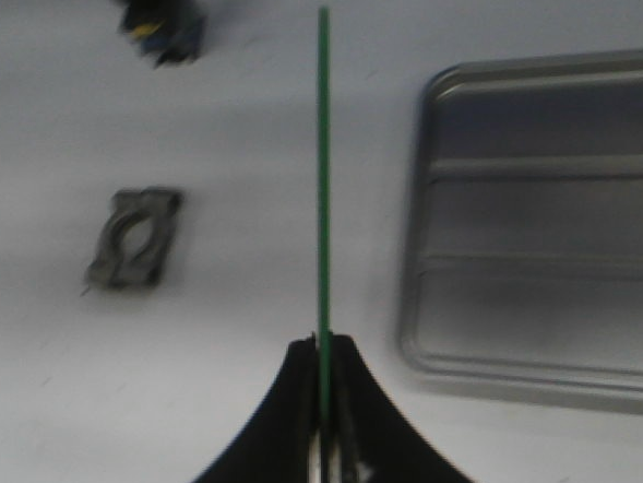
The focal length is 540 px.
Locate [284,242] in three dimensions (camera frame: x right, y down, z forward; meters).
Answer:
(-0.019, 0.000, 0.281)

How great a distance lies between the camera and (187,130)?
1.060ft

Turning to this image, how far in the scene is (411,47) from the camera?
0.969 ft

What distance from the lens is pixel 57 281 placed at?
1.033 ft

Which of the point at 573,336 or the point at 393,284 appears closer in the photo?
the point at 573,336

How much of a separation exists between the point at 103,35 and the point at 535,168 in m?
0.298

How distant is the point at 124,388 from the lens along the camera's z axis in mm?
280

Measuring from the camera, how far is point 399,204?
0.881 feet

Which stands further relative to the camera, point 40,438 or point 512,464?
point 40,438

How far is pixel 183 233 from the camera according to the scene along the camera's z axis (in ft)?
0.985

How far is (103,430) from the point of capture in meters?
0.276

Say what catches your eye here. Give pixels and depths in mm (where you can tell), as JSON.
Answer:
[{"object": "board", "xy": [323, 146]}, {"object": "tray", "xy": [545, 224], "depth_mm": 243}]

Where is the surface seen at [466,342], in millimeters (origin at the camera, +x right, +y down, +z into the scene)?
(63, 44, 237)

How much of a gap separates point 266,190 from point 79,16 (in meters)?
0.216

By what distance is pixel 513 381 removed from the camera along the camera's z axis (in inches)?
8.88

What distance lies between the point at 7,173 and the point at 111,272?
0.131 meters

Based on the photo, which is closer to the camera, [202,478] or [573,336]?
[202,478]

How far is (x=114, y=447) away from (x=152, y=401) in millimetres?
29
